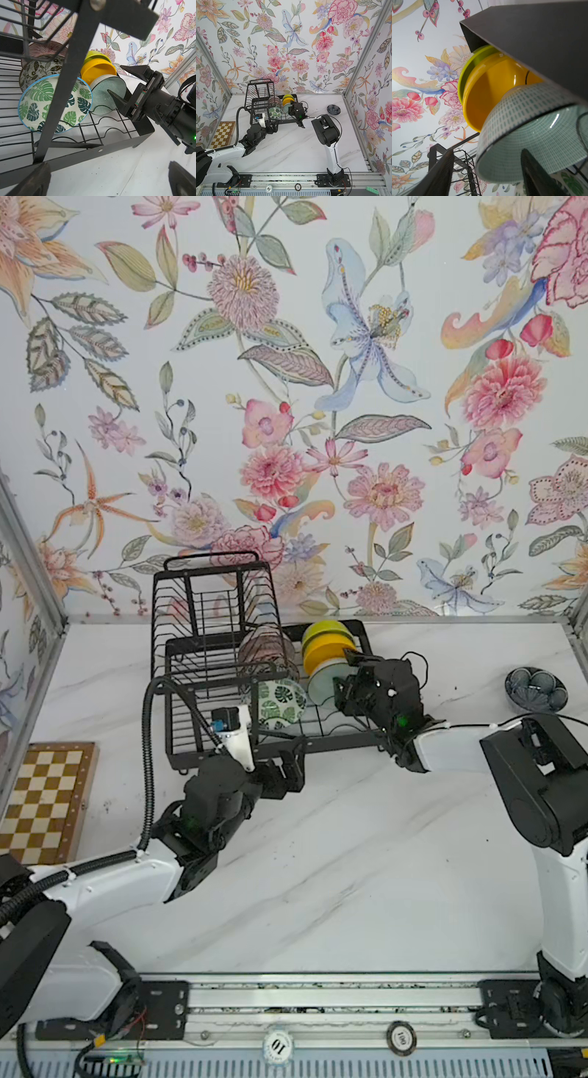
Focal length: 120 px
Lining my fingers up with the celadon bowl @ (101,96) takes a sideways move of 2.0 cm to the left.
The along-axis distance from the fingertips to the celadon bowl @ (101,96) works out to 25.0 cm.
